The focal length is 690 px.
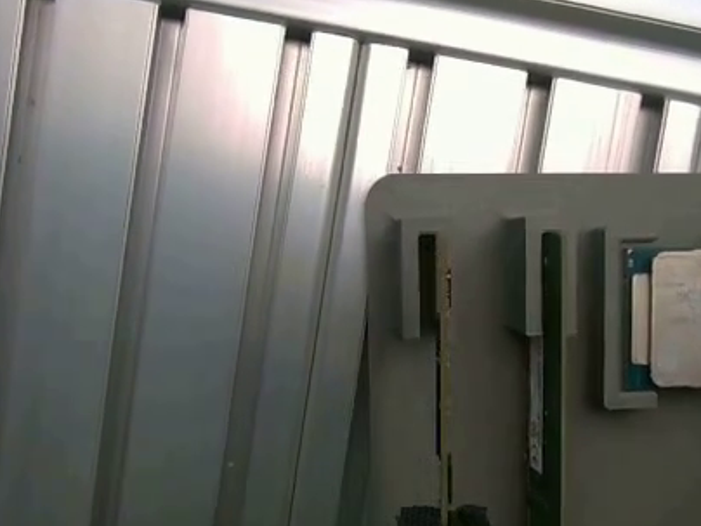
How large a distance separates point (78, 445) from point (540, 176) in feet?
0.568

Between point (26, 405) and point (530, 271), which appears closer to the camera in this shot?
point (530, 271)

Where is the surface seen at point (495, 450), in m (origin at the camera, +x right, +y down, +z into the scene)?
(0.048, 0.061, 0.218)

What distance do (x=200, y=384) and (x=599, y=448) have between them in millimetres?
133

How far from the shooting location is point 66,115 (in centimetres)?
22.6

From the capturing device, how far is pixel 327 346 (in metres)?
0.226

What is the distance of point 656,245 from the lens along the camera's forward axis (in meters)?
0.209

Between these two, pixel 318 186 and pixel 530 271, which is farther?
pixel 318 186

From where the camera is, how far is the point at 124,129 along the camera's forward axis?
226 millimetres

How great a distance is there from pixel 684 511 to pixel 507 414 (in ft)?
0.234

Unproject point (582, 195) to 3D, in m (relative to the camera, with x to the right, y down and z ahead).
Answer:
(0.076, -0.022, 0.218)

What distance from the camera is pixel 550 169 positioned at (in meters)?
0.224

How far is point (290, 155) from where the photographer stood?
0.743 feet

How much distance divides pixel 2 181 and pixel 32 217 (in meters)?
0.014

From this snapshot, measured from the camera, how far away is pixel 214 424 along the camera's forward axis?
0.226 metres

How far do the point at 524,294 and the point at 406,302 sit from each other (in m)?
0.035

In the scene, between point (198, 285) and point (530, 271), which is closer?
point (530, 271)

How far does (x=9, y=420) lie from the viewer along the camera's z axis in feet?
0.741

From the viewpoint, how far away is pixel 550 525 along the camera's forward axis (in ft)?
0.651

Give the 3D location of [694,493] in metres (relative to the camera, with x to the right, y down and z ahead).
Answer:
(0.117, 0.079, 0.219)

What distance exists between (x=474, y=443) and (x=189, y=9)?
0.166m
